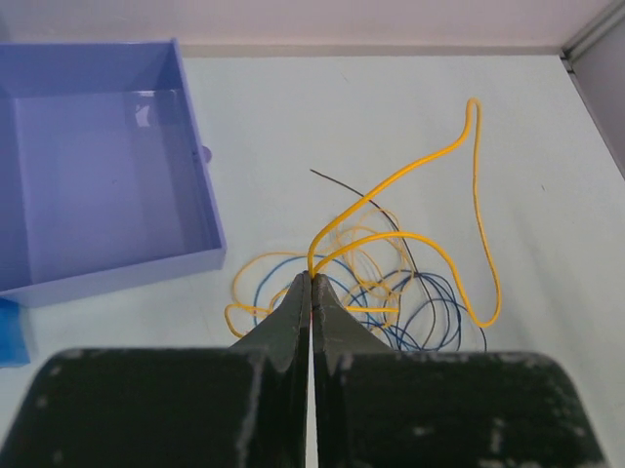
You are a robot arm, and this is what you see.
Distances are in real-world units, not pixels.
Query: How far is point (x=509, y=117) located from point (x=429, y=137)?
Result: The actual distance between point (x=509, y=117) and point (x=429, y=137) is close to 15.8 centimeters.
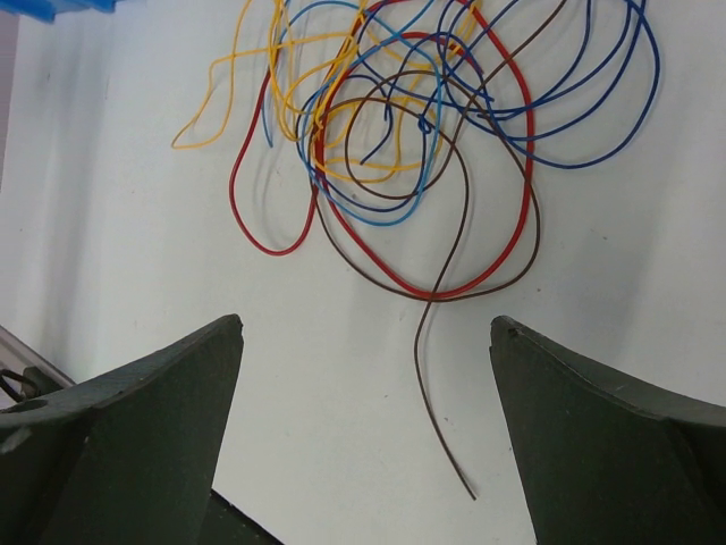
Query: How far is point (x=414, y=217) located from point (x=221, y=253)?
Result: The actual distance between point (x=414, y=217) and point (x=221, y=253) is close to 16.9 centimeters.
